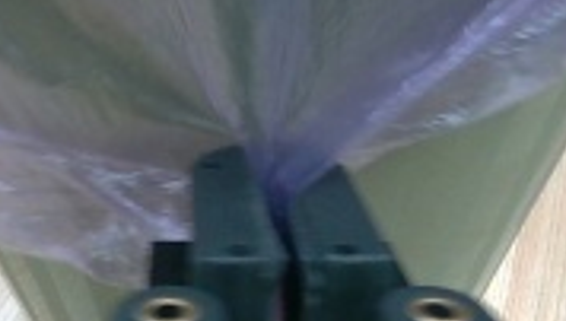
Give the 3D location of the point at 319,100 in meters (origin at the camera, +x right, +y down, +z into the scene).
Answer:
(0.005, -0.009, 0.104)

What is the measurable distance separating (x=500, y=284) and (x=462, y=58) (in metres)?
0.16

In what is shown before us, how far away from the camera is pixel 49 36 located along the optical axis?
0.325ft

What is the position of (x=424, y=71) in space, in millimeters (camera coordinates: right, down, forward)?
(20, -13, 106)

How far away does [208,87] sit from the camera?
10.2cm

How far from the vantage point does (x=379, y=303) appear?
78 mm

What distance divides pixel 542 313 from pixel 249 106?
0.557 ft

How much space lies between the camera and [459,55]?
4.16 inches

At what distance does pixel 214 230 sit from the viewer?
8.5 cm

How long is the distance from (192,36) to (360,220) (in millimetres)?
35

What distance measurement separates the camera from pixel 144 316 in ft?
0.24

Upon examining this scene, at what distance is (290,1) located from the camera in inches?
3.82

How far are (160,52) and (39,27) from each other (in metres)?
0.02

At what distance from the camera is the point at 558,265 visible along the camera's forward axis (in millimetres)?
252

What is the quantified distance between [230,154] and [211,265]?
0.105 feet

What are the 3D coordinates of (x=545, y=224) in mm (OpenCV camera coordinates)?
(96, 24, 267)

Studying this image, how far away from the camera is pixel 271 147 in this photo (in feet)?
0.35
